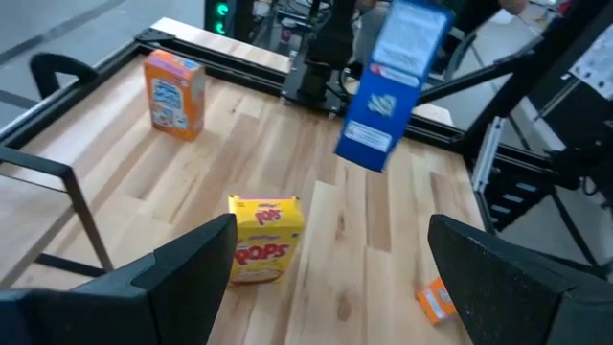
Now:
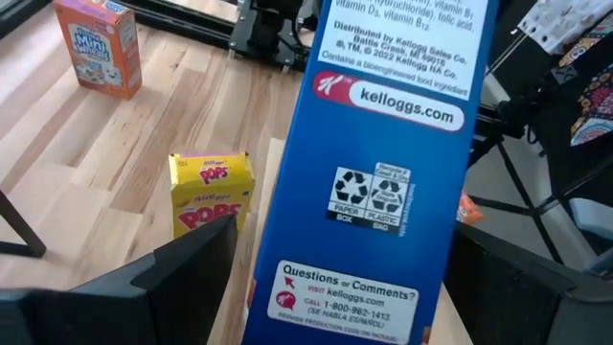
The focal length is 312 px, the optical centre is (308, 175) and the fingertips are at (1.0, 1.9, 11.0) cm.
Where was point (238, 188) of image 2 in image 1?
[288, 230]
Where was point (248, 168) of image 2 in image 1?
[299, 212]
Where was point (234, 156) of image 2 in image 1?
[286, 200]
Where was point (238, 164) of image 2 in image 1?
[290, 208]
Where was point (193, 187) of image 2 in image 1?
[249, 227]
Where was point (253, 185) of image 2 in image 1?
[301, 228]
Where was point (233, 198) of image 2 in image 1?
[282, 239]
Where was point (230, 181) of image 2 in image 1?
[282, 223]
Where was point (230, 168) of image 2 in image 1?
[282, 211]
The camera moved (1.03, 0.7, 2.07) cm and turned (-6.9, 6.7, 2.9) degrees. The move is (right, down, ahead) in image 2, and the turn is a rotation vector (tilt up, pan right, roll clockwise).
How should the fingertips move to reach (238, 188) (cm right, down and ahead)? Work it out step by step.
Match in image 1: (288, 230)
Lens distortion: small
Without the rotation = (288, 230) rotated by (6.9, -6.7, -2.9) degrees = (253, 194)
Shift in x = 253 - 238 = 15 px
Pixels from centre = 253 - 308 = -55 px
Depth = (focal length · move right - pixels from centre · move ahead) / shift = (312 · 1.03 - (-55) · 2.07) / 15 = (321.36 - (-113.85)) / 15 = 435.21 / 15 = 29.0 cm
Right of the camera = (x - centre x) · depth / focal length = (238 - 308) · 29.0 / 312 = -6.5 cm
Down from the camera = (y - centre y) · depth / focal length = (188 - 175) · 29.0 / 312 = 1.2 cm
From the fingertips = (right, down, depth) - fingertips = (-6.5, 1.2, 29.0) - (1.0, 1.9, 11.0) = (-7.5, -0.7, 18.0) cm
Would the fingertips close on that exact spot? no
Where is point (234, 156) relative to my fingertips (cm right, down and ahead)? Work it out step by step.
Match in image 1: (286, 200)
Lens distortion: small
Without the rotation = (286, 200) rotated by (6.9, -6.7, -2.9) degrees = (249, 164)
Shift in x = 249 - 234 = 15 px
Pixels from centre = 249 - 308 = -59 px
Depth = (focal length · move right - pixels from centre · move ahead) / shift = (312 · 1.03 - (-59) · 2.07) / 15 = (321.36 - (-122.13)) / 15 = 443.49 / 15 = 29.6 cm
Right of the camera = (x - centre x) · depth / focal length = (234 - 308) · 29.6 / 312 = -7.0 cm
Down from the camera = (y - centre y) · depth / focal length = (156 - 175) · 29.6 / 312 = -1.8 cm
From the fingertips = (right, down, depth) - fingertips = (-7.0, -1.8, 29.6) - (1.0, 1.9, 11.0) = (-8.0, -3.7, 18.6) cm
Would the fingertips close on that exact spot? no
